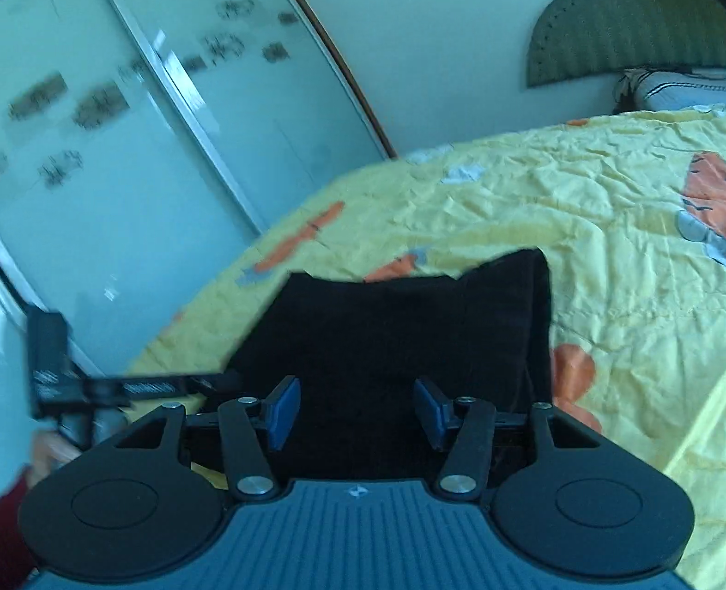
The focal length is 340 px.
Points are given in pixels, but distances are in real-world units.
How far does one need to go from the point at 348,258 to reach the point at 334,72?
1362mm

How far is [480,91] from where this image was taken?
1.110 m

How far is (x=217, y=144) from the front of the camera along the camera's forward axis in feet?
3.385

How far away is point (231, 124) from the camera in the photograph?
3.467ft

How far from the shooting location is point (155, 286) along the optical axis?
0.929 metres

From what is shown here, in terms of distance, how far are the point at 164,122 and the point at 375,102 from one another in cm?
94.4

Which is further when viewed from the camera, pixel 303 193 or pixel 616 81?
pixel 303 193

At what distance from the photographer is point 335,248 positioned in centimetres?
49.4

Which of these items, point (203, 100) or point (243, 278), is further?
point (203, 100)

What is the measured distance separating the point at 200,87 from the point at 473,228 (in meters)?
1.131

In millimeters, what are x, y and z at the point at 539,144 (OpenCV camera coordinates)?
(276, -236, 455)

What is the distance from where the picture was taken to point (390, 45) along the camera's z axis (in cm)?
116.7

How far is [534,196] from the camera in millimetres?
340

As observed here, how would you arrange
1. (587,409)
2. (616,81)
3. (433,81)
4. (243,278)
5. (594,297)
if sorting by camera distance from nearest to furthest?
(587,409) < (594,297) < (243,278) < (616,81) < (433,81)

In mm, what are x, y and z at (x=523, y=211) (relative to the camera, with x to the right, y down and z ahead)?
(166, -86, 323)

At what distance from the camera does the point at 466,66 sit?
1.067 meters

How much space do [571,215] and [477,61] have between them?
3.658ft

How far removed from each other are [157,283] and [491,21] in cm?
143.3

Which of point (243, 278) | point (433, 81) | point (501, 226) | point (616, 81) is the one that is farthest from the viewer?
point (433, 81)

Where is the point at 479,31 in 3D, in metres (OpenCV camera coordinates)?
(0.423, -0.955, 0.926)

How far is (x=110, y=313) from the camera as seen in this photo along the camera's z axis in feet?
2.715

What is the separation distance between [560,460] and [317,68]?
5.402ft

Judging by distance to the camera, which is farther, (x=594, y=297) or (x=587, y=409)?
(x=594, y=297)
